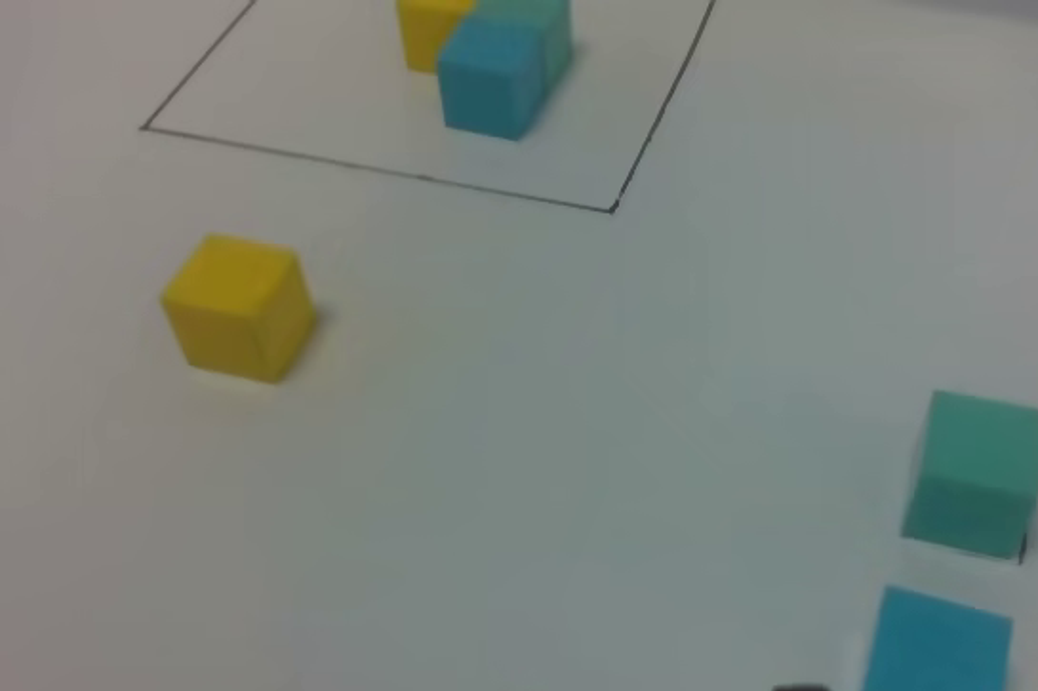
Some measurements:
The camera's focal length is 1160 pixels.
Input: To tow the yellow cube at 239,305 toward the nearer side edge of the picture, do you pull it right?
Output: no
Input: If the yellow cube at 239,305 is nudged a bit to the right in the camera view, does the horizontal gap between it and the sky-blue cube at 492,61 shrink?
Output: yes
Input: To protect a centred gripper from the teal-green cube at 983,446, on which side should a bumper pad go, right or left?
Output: right
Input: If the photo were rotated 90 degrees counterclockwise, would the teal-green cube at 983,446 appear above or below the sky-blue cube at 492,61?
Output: above
